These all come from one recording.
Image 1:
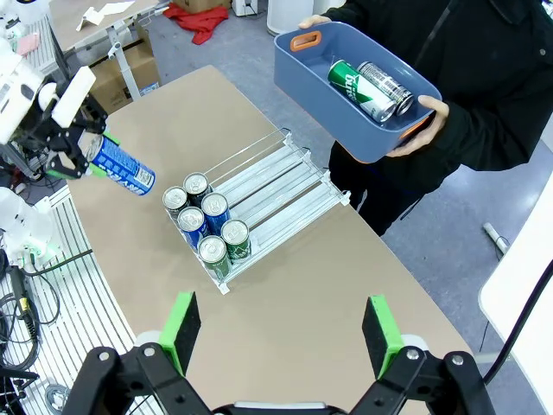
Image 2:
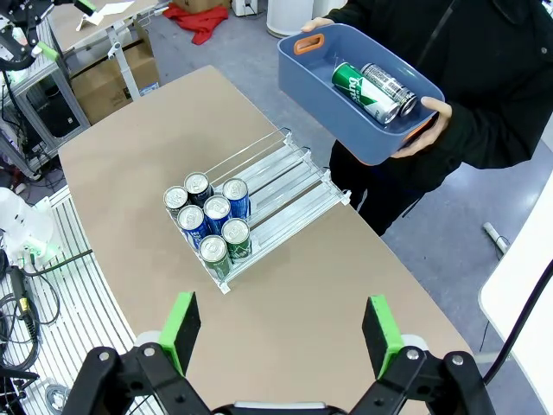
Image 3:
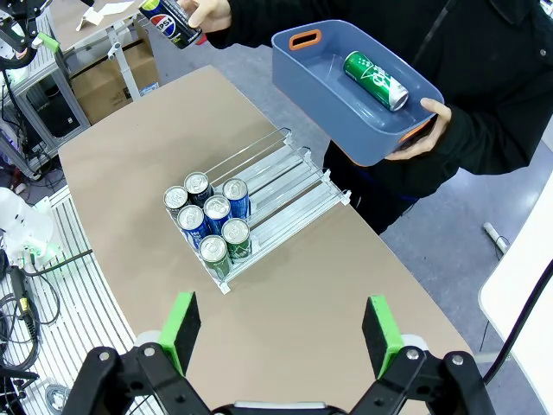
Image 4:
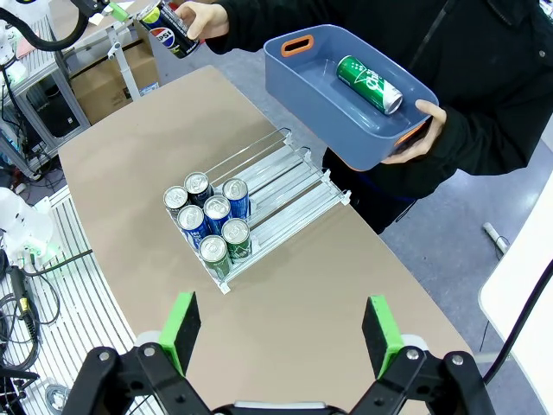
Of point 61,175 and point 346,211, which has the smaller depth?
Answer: point 346,211
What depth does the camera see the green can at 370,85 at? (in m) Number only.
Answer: 0.510
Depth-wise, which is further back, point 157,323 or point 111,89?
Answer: point 111,89
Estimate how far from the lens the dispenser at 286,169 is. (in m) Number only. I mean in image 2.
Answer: 0.795
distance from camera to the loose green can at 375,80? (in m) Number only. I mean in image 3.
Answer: 0.511
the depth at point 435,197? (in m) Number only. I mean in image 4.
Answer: 1.855
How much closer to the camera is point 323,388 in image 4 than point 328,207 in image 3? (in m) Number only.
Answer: 0.174
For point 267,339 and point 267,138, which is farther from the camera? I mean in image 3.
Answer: point 267,138
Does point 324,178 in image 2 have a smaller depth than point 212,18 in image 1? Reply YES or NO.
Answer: YES.
